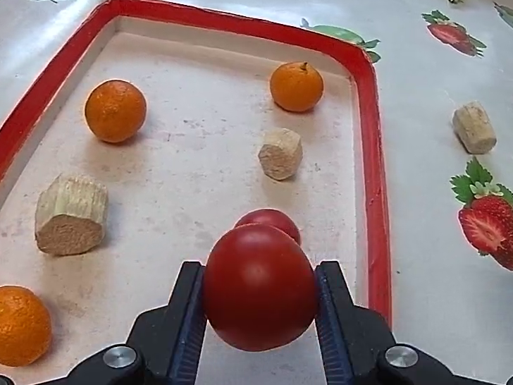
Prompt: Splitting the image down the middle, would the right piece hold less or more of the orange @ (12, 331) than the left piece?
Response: less

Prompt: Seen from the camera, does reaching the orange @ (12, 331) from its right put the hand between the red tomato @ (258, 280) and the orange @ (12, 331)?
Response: yes

